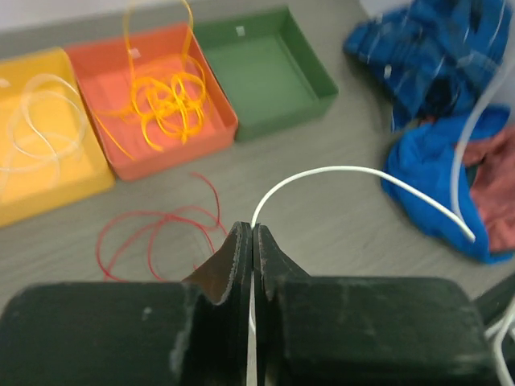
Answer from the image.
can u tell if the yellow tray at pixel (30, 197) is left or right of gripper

left

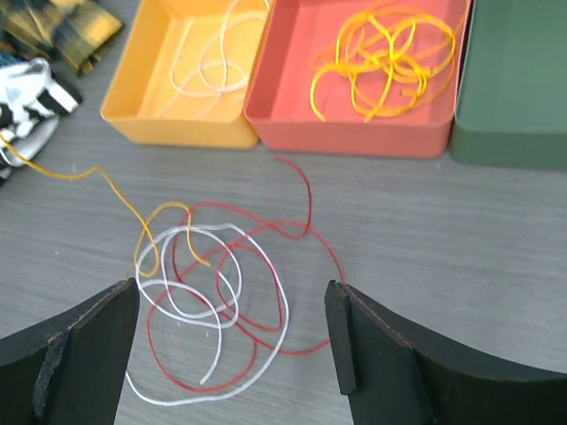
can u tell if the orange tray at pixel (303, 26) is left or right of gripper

right

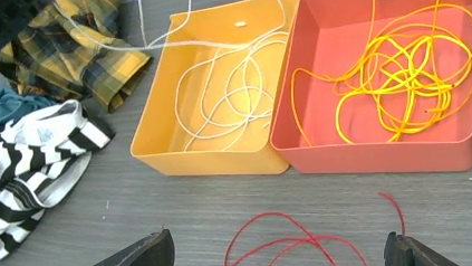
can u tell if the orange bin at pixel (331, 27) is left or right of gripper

right

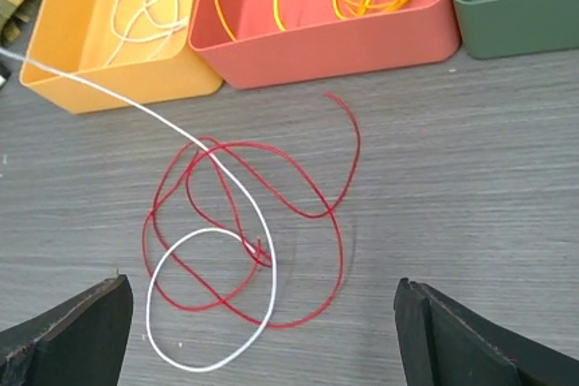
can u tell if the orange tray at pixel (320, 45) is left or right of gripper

right

